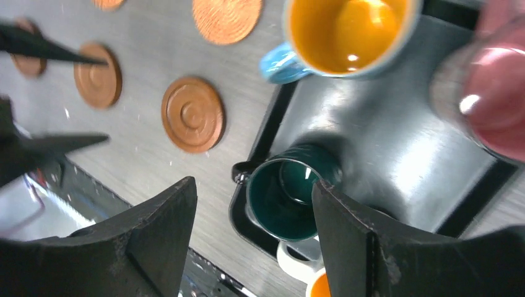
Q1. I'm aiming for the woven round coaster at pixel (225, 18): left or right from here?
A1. Left, no doubt.

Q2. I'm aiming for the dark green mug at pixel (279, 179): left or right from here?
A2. Right, no doubt.

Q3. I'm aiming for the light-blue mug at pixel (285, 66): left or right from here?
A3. Right, no doubt.

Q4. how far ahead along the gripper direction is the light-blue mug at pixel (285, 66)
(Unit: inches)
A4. That'd be 4.5 inches.

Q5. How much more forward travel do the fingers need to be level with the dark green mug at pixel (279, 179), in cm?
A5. 11.4 centimetres more.

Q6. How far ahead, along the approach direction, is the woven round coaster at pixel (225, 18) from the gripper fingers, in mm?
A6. About 262 millimetres.

